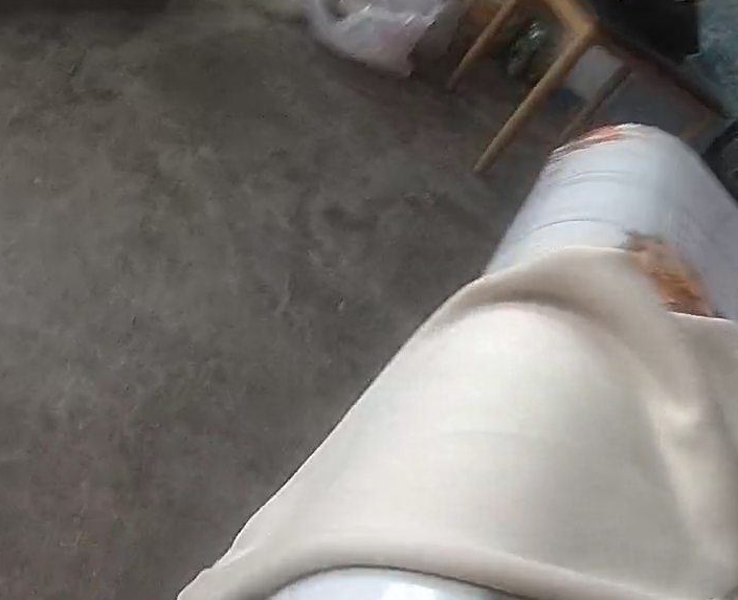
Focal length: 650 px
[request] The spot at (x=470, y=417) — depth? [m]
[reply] Close to 0.216 meters.
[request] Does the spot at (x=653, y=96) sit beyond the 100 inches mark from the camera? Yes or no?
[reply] No
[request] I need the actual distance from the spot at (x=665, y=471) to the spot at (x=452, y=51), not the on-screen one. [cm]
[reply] My estimate is 159.7 centimeters.
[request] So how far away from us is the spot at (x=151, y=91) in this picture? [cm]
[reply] Roughly 100.6 centimeters from the viewpoint.
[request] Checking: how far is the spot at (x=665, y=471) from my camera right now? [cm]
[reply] About 22.1 centimeters from the camera.
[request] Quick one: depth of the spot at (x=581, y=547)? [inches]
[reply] Looks like 7.0 inches.
